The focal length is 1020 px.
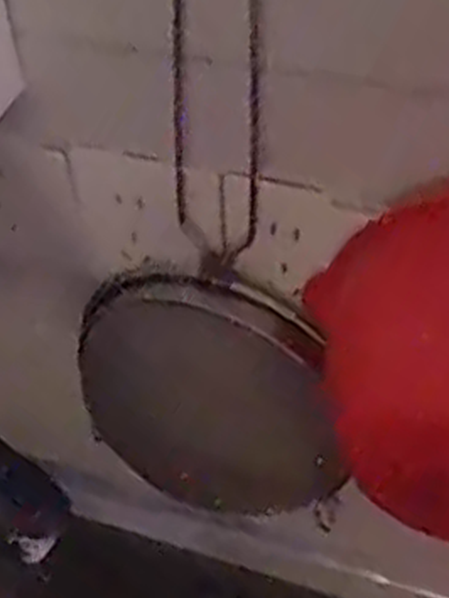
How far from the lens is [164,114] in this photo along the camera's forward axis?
1.667 ft

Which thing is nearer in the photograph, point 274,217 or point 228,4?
point 228,4

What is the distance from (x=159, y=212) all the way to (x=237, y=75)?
0.315 feet

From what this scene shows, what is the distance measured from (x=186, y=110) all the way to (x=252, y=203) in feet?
0.19

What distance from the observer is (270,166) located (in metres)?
0.50

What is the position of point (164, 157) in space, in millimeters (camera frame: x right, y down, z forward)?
(-30, -71, 524)

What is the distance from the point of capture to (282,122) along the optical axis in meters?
0.48

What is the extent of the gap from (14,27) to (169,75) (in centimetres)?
8.0

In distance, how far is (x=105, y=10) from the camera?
1.580 feet

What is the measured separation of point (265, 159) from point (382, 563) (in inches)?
8.96

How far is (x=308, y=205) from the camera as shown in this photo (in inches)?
20.03

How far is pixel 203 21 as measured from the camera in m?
0.47

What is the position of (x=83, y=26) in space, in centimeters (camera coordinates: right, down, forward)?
(-6.6, -12.8, 49.2)

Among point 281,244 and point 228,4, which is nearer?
point 228,4

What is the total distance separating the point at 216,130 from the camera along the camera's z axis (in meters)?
0.50

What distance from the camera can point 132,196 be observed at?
544 millimetres

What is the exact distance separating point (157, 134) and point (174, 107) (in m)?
0.02

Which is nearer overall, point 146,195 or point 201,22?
point 201,22

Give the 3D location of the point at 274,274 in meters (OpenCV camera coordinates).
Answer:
(0.026, -0.013, 0.544)

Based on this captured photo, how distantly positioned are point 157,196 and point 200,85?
0.07 m

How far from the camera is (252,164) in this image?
508mm
